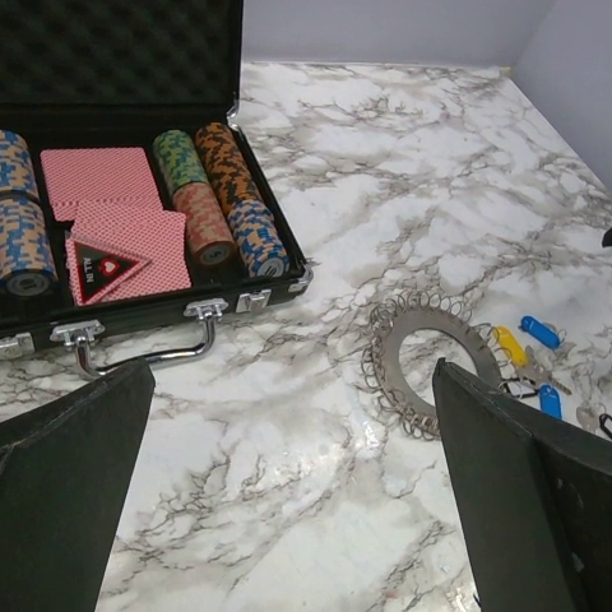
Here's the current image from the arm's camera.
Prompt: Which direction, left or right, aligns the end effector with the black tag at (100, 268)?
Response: left

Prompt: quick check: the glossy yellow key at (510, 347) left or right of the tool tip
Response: right

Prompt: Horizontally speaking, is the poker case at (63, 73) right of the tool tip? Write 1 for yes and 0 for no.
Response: 0

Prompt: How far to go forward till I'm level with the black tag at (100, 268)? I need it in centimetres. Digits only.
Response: 20.1

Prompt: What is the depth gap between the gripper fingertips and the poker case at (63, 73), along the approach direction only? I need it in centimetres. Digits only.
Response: 36.2

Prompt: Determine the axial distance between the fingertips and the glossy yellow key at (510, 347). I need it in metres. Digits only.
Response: 0.223

